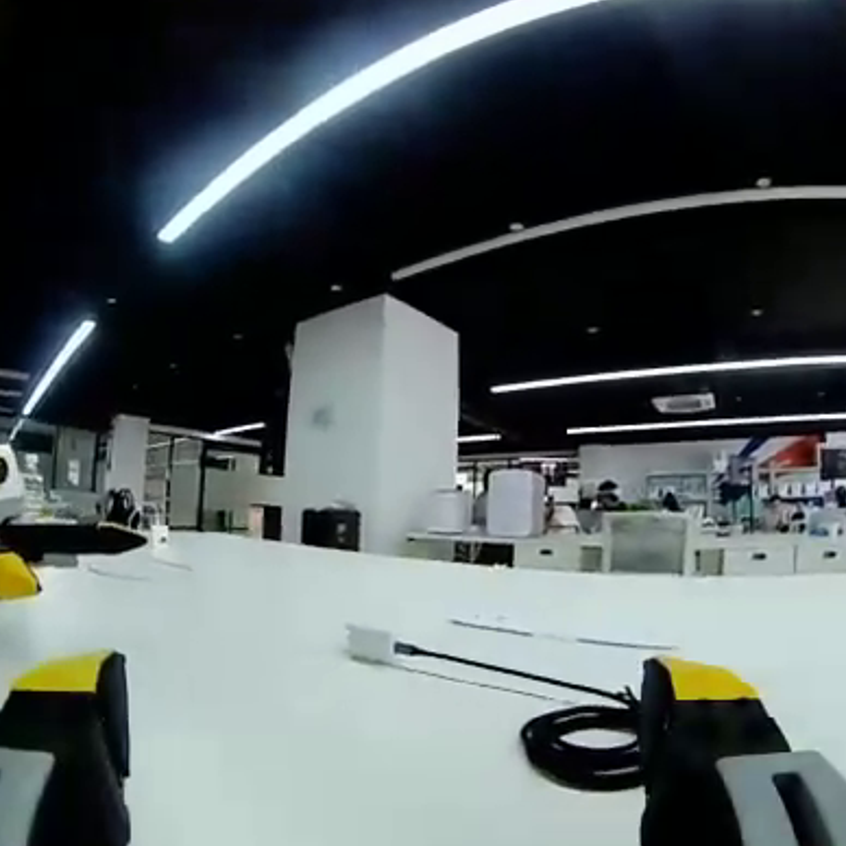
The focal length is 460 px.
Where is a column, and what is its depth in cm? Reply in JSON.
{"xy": [373, 367], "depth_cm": 339.9}
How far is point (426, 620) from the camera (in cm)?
58.5
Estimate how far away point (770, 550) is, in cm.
160.7
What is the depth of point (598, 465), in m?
5.504
